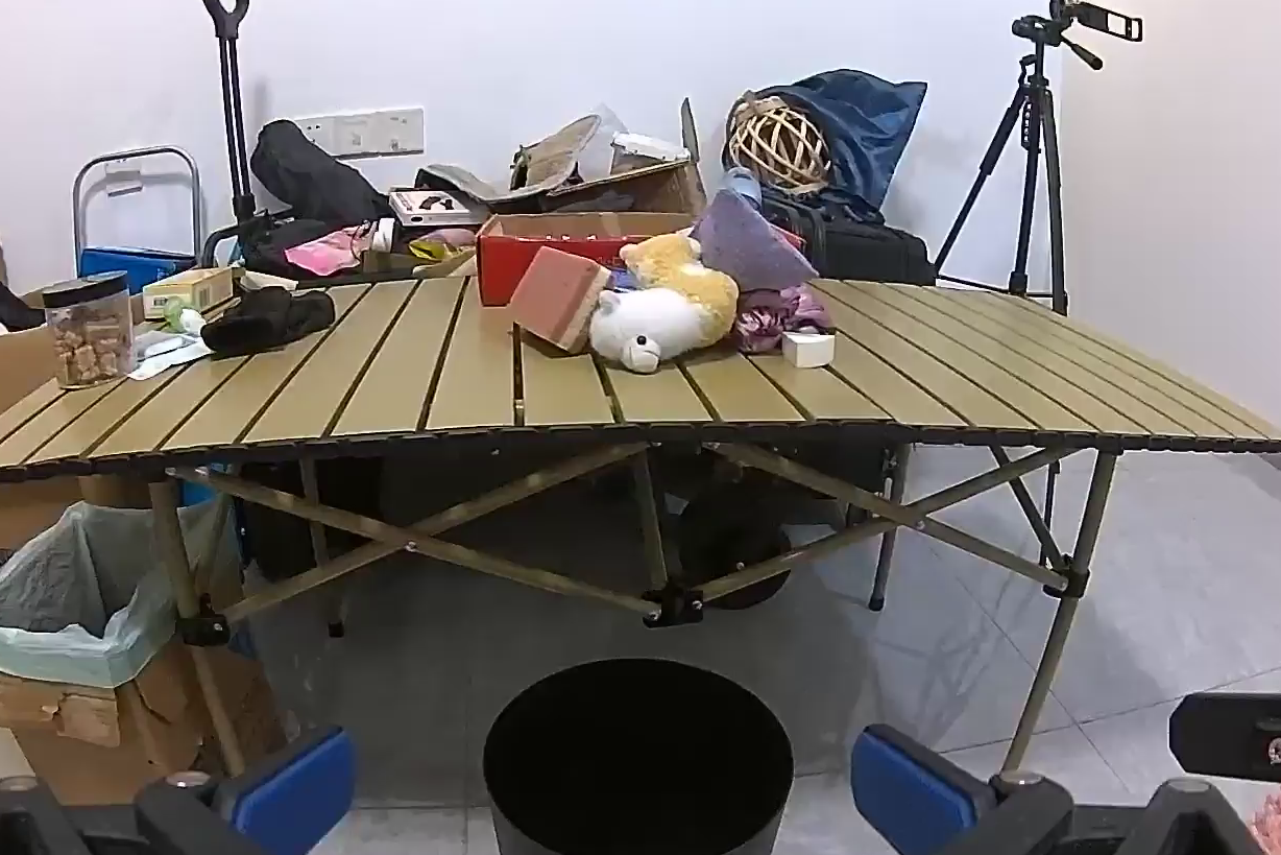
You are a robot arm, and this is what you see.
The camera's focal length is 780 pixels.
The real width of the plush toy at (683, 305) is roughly 3.2in.
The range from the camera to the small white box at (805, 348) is 22.9in.
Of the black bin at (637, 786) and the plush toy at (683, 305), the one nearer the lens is the plush toy.
